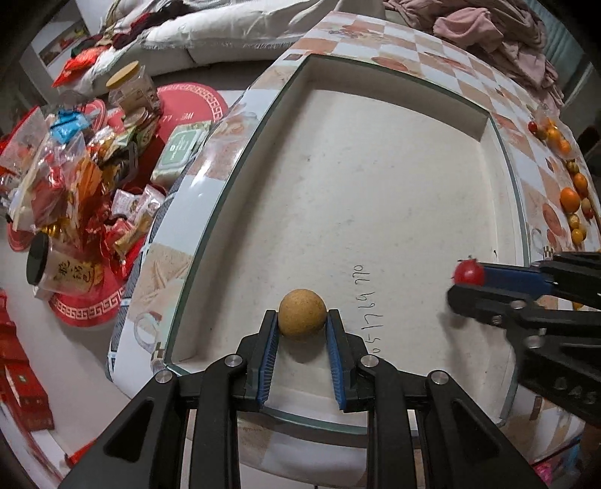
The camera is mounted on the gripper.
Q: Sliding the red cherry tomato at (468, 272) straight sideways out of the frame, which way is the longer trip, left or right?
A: Left
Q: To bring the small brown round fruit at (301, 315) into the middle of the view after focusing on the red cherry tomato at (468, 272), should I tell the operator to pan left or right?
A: Left
